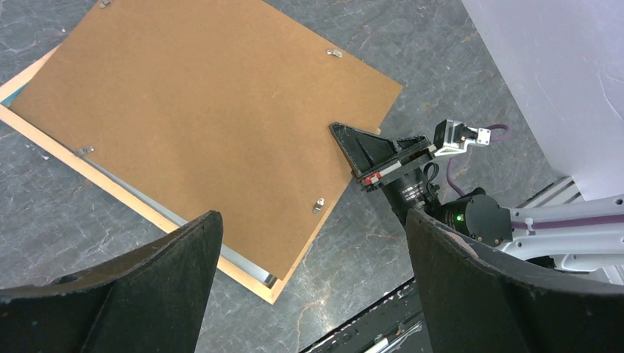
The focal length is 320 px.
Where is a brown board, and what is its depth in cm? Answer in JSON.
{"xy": [202, 90], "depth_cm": 44.6}
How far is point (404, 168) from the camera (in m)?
0.383
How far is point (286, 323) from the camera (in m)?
0.450
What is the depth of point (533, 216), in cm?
34.5
